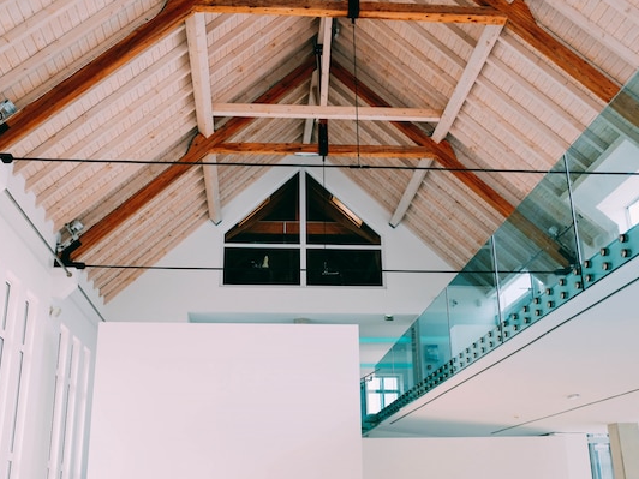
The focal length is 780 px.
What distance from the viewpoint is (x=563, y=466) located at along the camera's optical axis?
14.8 metres

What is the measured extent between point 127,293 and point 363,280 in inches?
199

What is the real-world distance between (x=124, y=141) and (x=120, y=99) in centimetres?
93

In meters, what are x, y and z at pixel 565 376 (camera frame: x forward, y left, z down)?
(9.91, -3.09, 1.72)

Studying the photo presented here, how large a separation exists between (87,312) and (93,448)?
4.44 metres

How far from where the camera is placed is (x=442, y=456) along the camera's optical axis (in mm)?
14595

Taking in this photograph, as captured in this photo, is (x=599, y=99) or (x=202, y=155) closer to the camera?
(x=599, y=99)

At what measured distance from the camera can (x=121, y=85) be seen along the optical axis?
9.94 metres

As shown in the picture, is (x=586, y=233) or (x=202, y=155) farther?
(x=202, y=155)

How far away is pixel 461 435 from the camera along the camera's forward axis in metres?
16.8

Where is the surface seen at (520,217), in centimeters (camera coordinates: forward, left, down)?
(847, -217, -23)

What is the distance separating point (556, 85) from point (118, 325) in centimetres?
664

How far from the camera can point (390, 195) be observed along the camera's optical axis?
17.0m

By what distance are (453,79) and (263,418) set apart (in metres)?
5.64

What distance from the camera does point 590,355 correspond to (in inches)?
343

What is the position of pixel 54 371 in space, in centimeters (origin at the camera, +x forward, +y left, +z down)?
(1201, 409, 204)

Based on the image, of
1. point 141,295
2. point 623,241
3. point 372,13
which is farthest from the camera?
point 141,295

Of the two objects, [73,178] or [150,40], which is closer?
[150,40]

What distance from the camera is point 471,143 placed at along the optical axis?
12.7m

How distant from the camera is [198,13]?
9.64 meters

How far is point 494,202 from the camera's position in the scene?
1286 cm

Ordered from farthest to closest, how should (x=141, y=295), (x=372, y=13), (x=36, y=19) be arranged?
(x=141, y=295) > (x=372, y=13) > (x=36, y=19)

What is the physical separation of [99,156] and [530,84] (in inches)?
234
